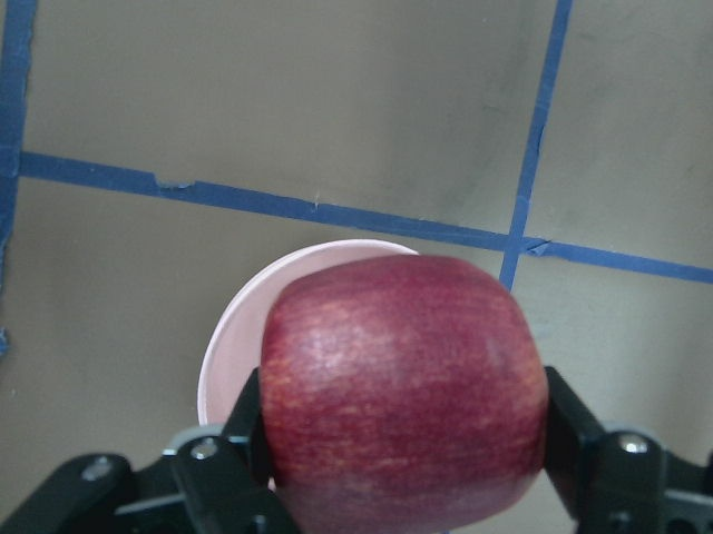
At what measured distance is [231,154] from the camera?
0.231m

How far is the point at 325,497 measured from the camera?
0.405 feet

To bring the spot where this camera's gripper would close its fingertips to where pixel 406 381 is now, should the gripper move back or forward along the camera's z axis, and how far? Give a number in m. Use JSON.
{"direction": "back", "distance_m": 0.036}

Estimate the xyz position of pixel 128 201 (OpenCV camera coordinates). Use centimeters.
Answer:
(-10.0, -2.7, 22.0)

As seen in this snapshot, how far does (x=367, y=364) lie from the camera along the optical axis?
124mm

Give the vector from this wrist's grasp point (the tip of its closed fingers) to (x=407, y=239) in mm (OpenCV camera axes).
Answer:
(10, -52, 110)

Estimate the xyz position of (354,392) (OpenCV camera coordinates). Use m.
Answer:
(-0.003, 0.030, 0.123)

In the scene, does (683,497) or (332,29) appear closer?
(683,497)

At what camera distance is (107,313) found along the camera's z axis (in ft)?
0.739

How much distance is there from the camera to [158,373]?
0.238 m

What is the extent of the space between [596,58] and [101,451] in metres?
0.324

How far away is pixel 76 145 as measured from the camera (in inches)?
8.23

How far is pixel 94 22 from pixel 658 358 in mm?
378

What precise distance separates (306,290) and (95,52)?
14.1cm

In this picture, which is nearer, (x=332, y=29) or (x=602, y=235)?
(x=332, y=29)

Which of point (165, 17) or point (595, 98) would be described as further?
point (595, 98)

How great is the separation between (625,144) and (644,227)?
0.183 feet

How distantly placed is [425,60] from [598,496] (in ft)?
0.723

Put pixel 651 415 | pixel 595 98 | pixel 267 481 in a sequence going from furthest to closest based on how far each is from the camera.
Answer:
1. pixel 651 415
2. pixel 595 98
3. pixel 267 481

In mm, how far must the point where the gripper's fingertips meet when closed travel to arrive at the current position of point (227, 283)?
115

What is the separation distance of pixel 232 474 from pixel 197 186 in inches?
6.24

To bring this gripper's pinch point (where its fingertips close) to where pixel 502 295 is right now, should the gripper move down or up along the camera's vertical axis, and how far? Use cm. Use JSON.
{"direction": "up", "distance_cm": 3.0}

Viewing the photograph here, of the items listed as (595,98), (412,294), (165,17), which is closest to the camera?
(412,294)

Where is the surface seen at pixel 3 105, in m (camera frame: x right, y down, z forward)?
(-0.138, -0.061, 0.198)

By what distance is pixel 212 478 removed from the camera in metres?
0.096

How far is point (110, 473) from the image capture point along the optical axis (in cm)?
9.7

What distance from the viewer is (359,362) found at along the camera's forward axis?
12.5 centimetres
